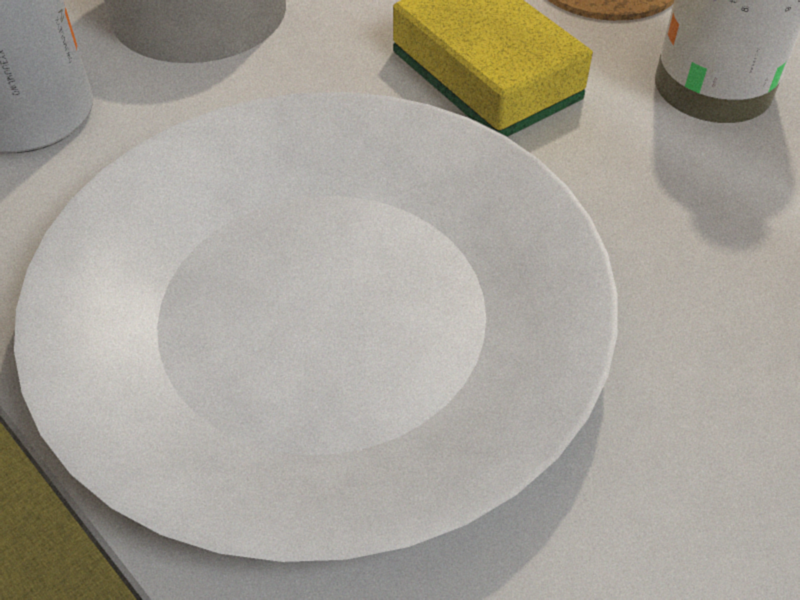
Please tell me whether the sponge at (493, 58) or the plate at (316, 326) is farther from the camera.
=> sponge
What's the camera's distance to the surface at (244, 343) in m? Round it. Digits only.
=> 0.38
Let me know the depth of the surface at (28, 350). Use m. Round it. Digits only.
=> 0.36
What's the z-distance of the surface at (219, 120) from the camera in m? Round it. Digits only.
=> 0.44
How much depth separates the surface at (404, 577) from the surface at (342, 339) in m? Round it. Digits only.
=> 0.06
